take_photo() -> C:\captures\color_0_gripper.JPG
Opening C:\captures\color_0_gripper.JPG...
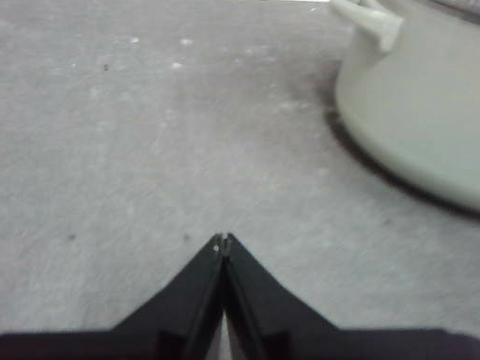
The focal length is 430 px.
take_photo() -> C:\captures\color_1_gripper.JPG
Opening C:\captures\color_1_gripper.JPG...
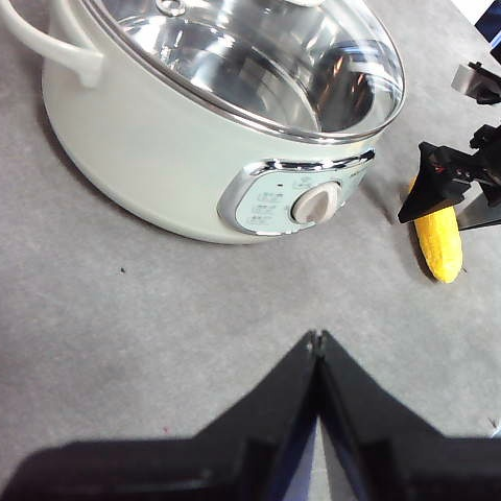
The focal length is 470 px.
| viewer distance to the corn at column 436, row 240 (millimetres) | 470 |
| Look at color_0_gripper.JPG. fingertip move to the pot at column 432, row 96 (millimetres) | 140 right / 13 up / 169 forward |
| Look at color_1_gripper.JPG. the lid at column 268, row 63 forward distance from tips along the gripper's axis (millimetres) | 362 |
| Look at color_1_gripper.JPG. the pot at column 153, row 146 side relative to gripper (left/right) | left |
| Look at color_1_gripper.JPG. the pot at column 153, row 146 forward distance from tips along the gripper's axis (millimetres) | 171 |
